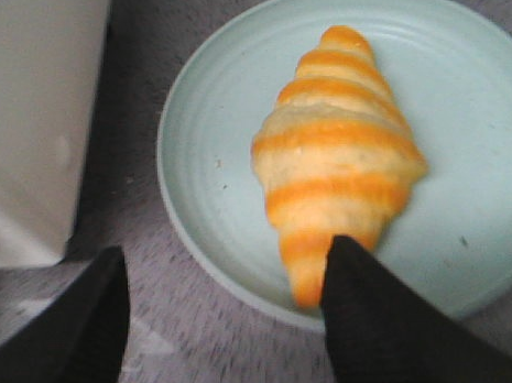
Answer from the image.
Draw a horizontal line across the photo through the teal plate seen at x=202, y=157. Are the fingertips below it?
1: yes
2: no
1
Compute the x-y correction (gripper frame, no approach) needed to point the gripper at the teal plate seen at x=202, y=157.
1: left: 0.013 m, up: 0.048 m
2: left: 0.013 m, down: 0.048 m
2
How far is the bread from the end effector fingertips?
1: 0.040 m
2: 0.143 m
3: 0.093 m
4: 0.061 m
2
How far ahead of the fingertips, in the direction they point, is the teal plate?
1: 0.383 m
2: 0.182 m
2
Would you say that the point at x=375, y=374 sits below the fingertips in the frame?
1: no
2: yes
2
